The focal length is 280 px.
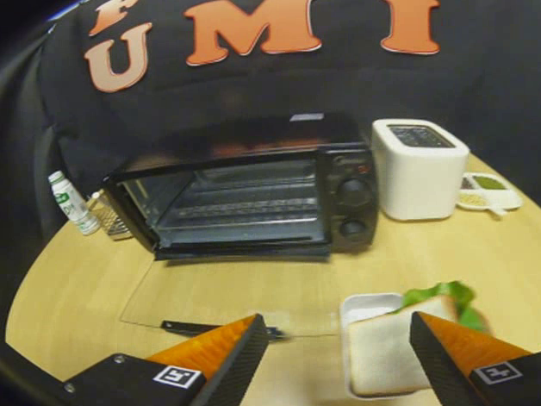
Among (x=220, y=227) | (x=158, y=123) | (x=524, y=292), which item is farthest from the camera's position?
(x=158, y=123)

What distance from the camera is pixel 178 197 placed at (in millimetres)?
530

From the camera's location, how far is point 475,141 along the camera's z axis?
2.225ft

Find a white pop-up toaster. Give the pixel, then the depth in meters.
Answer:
(419, 170), 0.381 meters

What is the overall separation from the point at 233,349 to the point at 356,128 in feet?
1.188

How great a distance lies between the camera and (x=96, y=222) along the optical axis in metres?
0.647

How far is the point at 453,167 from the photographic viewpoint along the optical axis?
367mm

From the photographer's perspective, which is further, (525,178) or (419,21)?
(525,178)

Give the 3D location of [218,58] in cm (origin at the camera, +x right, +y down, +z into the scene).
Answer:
(-17.3, -46.5, 69.6)

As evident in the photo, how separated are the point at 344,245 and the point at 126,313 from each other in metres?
0.364

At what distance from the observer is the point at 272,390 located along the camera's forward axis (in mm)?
239

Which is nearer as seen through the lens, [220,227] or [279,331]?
[279,331]

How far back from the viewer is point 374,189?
12.52 inches

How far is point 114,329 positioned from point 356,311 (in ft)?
1.186

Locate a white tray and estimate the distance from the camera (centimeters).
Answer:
(368,303), 27.9 centimeters

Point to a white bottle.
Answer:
(72, 204)

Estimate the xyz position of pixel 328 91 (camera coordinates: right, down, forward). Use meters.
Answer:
(0.141, -0.350, 0.706)

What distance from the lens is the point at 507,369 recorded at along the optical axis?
0.162 feet

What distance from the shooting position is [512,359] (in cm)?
5.4

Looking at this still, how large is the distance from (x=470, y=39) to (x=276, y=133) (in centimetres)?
66.2

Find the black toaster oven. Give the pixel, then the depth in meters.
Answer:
(262, 194), 0.524 meters
